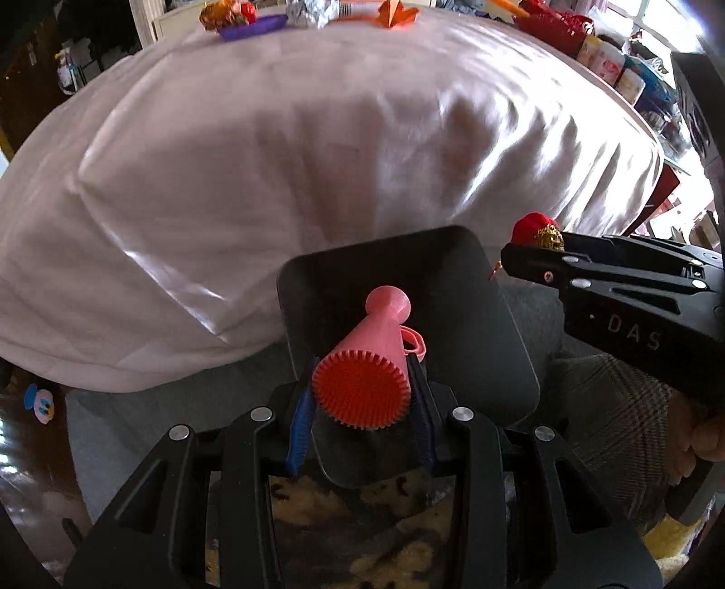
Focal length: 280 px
Guess how far the spot at (335, 293) is from the lens. -> 222 mm
Guess how far the dark bin @ (476, 326) is from the lens. -> 220 mm
Guess how far the pink toy horn @ (375, 354) is from the lens. -> 91 mm
Guess how far the spot at (306, 409) is from the lens. -> 85 mm
Guess how far the spot at (140, 303) is from the lens. -> 164 mm
Guess how far the spot at (525, 121) is from the lens. -> 127 mm
